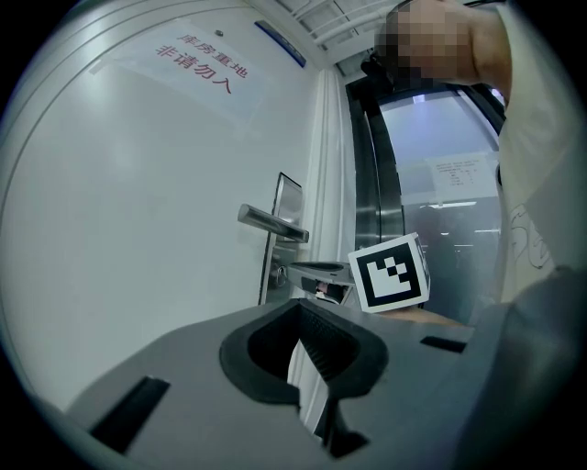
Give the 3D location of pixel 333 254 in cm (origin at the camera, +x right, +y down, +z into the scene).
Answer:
(9.7, 5.0, 33.7)

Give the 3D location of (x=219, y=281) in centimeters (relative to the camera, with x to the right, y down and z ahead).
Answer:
(-10.9, 6.8, 18.2)

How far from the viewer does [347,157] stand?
500 mm

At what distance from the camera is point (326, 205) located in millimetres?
340

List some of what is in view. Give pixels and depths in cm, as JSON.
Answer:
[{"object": "handle", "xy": [270, 221], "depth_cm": 17.6}]

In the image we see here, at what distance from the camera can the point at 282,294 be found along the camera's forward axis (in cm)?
25.8

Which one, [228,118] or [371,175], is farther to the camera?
[371,175]

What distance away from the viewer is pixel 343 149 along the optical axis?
415mm

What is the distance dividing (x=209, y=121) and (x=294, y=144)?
0.208m

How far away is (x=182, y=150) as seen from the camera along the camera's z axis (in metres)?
0.140

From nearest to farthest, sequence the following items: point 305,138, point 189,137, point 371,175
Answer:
point 189,137, point 305,138, point 371,175

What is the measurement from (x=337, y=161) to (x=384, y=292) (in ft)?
1.299

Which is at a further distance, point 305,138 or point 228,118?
point 305,138

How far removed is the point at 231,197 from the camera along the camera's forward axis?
0.200 metres

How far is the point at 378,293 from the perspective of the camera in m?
0.113

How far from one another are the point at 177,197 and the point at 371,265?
23.5 cm

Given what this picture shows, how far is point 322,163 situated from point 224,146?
0.252m

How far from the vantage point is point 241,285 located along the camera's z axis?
0.208 meters
